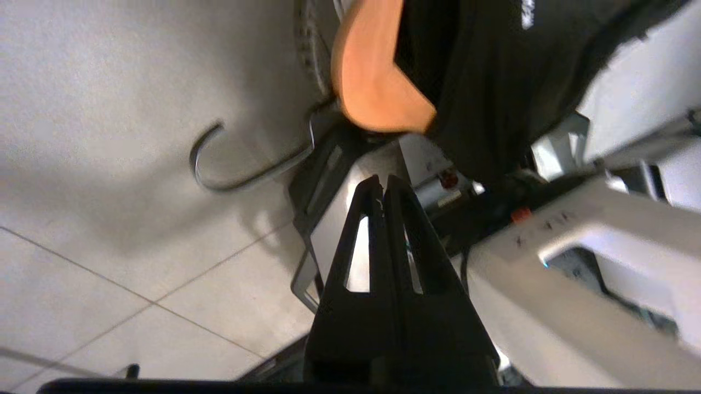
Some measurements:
Distance from pixel (465, 110) to pixel (260, 161) (mm)? Answer: 524 mm
Tell me which of pixel (39, 297) and pixel (465, 110) sits nearer to the lens. Answer: pixel (465, 110)
Taking 1100 mm as the threshold, is pixel (40, 80) beyond it from the camera? Yes or no? Answer: no
Give me the range from the camera to pixel (184, 58). Report lengths in mm. Answer: 530 mm
ok so pixel (260, 161) and pixel (273, 276), which one is further away from the camera in this shot Answer: pixel (273, 276)
What's the range from the camera to pixel (461, 131) (mm)? Answer: 337 mm
So how far is pixel (461, 131) from pixel (273, 276) (mm)? Answer: 798 mm
